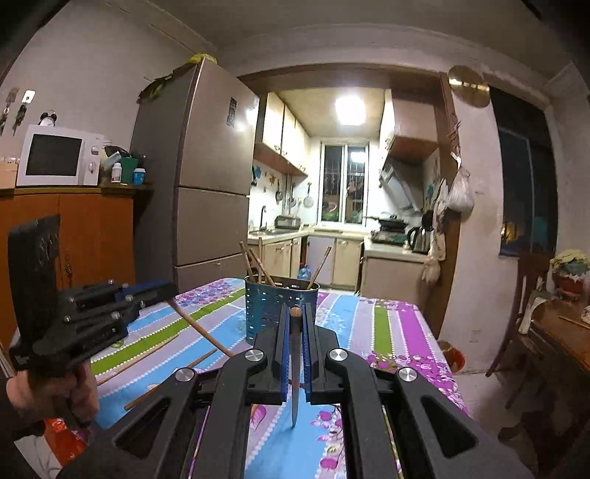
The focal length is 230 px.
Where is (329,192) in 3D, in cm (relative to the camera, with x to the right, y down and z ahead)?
(56.7, -94.7, 356.9)

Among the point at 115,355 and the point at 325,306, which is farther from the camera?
the point at 325,306

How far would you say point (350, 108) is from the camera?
7.338 feet

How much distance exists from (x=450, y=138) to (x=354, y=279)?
226.9cm

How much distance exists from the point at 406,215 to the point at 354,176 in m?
1.319

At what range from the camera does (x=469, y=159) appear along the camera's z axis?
3.322 ft

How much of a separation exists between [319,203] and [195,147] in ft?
9.399

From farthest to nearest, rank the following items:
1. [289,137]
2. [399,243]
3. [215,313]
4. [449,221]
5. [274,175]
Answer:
[274,175] → [289,137] → [399,243] → [449,221] → [215,313]

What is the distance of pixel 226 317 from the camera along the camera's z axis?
22.12 inches

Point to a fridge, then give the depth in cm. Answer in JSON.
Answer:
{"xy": [198, 176], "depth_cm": 94.0}

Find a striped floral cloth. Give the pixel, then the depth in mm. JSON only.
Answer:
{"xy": [391, 331], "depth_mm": 518}

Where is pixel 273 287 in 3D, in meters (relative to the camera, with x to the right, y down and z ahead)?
(-0.039, 0.068, 0.414)

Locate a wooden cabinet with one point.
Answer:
(73, 235)

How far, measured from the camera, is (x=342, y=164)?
3426 millimetres

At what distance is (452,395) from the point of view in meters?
0.250

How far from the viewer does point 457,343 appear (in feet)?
3.803

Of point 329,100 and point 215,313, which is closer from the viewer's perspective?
point 215,313

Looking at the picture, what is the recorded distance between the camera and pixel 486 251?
1049mm

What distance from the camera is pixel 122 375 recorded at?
26.3 centimetres

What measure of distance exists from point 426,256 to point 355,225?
2.127 meters
